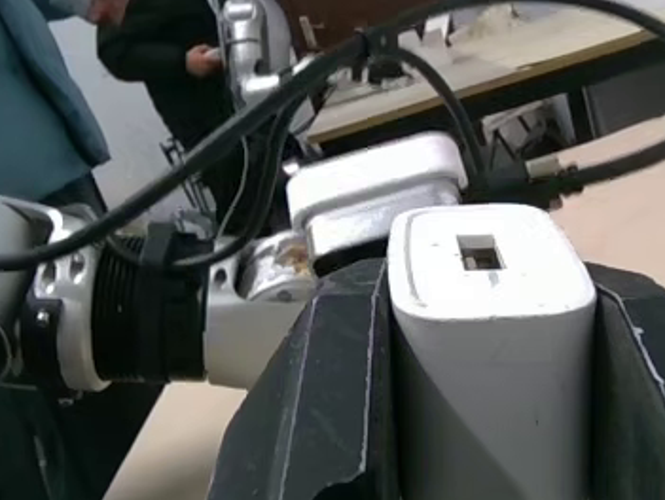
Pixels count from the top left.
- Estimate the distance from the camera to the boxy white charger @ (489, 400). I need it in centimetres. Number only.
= 7.7
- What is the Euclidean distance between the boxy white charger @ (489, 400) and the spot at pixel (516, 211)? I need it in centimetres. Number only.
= 3.1
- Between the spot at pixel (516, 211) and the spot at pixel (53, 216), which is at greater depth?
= spot at pixel (53, 216)
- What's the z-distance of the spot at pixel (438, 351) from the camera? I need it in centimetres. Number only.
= 7.6
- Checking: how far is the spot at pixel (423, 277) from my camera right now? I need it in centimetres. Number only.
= 8.3
